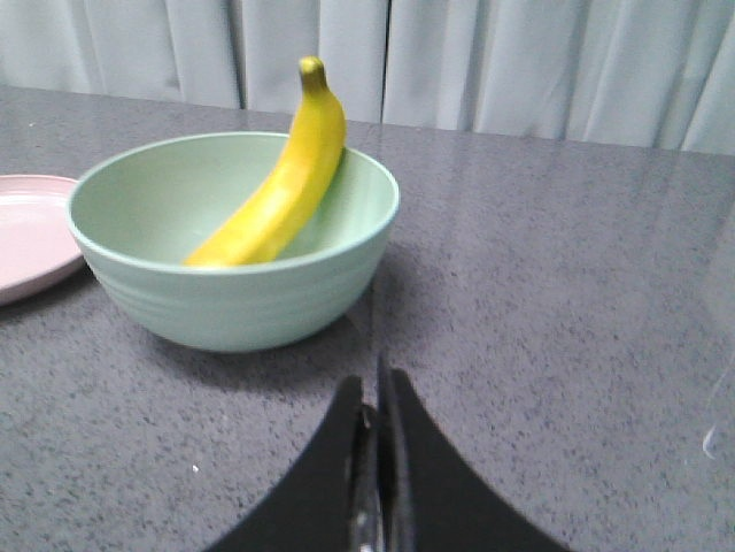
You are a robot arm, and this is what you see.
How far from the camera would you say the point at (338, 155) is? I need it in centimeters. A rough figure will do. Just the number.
40
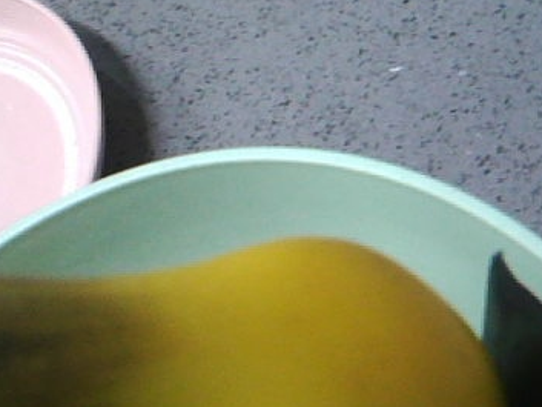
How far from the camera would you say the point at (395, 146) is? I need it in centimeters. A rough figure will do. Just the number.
26
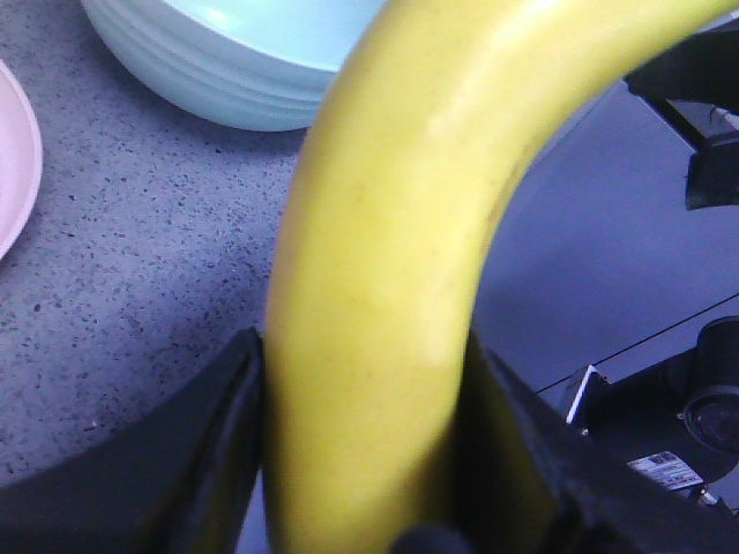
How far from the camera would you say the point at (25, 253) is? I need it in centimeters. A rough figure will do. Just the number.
25
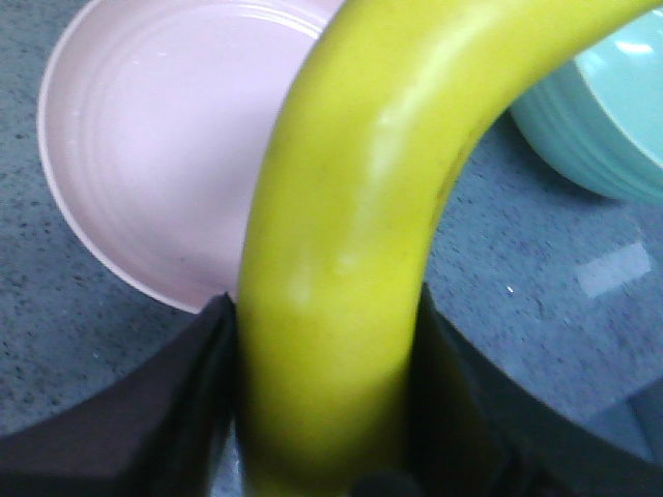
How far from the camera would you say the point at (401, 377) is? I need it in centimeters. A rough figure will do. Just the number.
10
